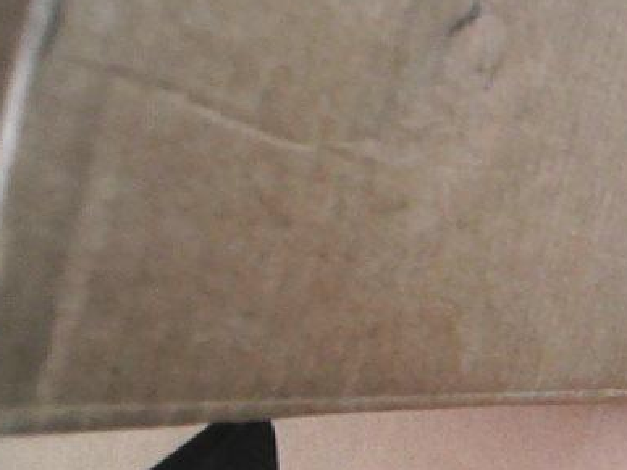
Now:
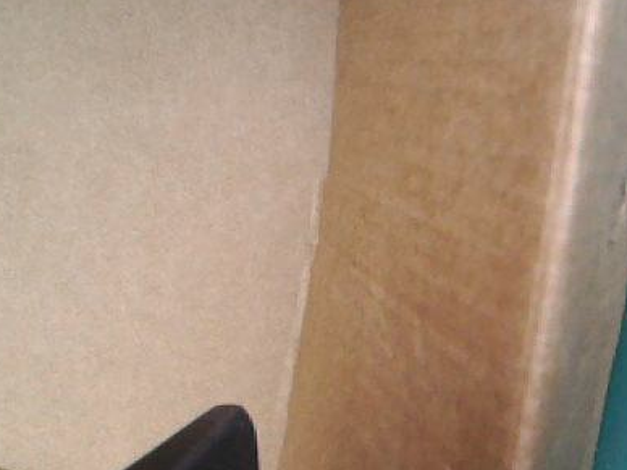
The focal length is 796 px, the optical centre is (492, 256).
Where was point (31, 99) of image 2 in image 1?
out of view
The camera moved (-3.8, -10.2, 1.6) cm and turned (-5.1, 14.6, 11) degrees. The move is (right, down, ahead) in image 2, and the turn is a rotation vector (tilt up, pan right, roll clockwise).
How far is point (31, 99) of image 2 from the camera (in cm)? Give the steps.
Same point in image 1: out of view, so can't triangulate
Depth by eye ≈ 24.3 cm
